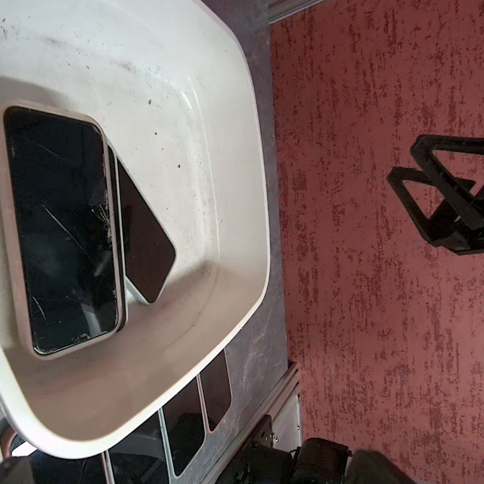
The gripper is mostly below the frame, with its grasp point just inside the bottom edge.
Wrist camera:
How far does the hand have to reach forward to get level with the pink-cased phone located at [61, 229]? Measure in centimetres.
15.9 cm
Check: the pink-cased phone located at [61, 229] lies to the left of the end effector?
yes
